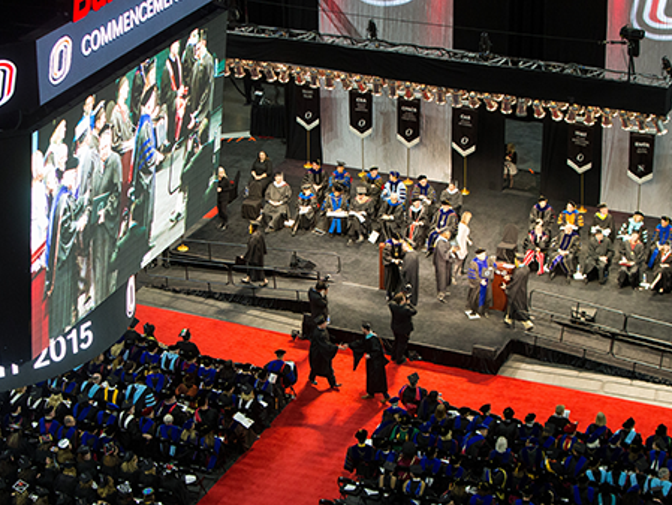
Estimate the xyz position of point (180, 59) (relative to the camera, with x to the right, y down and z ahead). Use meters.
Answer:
(-2.53, -3.14, 20.91)

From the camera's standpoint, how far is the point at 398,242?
27.6 meters

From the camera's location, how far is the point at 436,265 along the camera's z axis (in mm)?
27784

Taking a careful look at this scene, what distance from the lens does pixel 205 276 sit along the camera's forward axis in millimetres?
30009

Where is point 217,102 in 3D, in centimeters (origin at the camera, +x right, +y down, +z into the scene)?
(-207, -263, 2255)

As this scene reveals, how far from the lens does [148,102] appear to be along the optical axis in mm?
20228

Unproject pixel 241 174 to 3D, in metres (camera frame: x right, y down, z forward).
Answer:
(-2.56, -2.12, 34.98)

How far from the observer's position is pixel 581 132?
31.5 metres

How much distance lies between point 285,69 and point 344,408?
10.3 metres

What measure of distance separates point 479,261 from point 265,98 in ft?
44.8

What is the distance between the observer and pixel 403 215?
30.7 meters

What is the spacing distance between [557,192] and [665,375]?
803cm

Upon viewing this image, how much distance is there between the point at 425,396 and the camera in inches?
914

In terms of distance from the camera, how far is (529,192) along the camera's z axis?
33173 mm

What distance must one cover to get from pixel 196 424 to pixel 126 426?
1.27 m

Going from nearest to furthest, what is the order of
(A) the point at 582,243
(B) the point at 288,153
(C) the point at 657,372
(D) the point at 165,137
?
(D) the point at 165,137 → (C) the point at 657,372 → (A) the point at 582,243 → (B) the point at 288,153

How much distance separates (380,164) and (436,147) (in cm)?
171

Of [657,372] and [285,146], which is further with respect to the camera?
[285,146]

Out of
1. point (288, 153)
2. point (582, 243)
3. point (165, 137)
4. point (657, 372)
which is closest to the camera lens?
point (165, 137)

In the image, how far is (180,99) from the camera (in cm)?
2118

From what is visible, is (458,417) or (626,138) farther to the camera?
(626,138)

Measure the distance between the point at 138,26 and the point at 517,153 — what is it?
18089mm

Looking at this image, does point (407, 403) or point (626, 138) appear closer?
point (407, 403)
